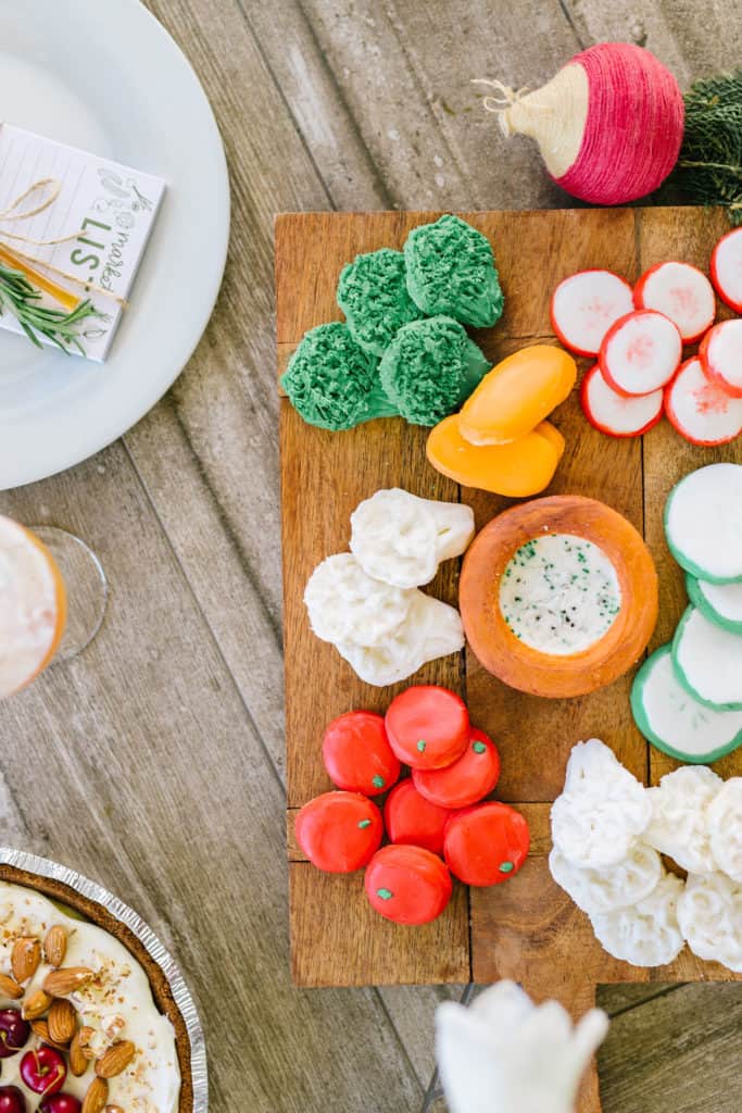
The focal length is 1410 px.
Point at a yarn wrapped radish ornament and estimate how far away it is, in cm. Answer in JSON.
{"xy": [601, 123], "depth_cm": 75.9}
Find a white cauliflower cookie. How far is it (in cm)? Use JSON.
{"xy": [599, 808], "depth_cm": 77.6}
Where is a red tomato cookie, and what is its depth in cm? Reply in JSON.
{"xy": [407, 884], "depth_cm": 78.5}
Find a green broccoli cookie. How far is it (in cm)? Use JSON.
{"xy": [335, 379], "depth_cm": 76.9}
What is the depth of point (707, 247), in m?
0.80
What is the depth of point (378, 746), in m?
0.80
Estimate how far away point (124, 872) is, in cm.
90.8
